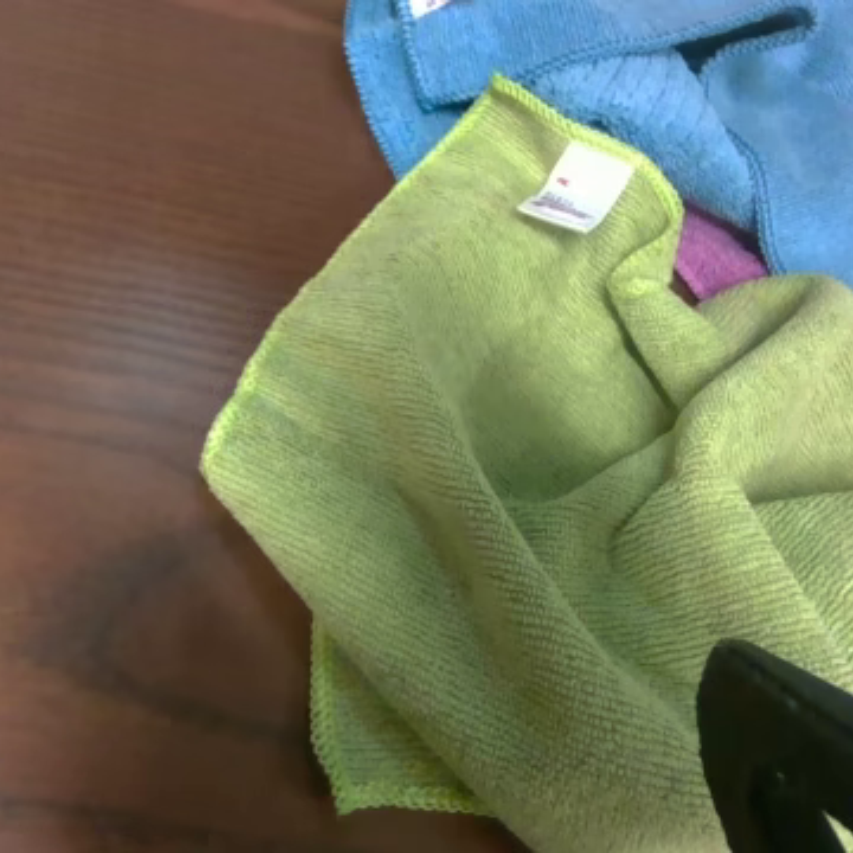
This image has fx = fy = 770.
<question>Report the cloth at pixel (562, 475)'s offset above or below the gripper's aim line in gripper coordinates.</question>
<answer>Move 3.0 cm down.</answer>
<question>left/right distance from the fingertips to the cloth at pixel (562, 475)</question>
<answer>From here, 6.8 cm right.</answer>
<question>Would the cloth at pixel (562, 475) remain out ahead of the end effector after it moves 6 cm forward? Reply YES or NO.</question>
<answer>YES</answer>
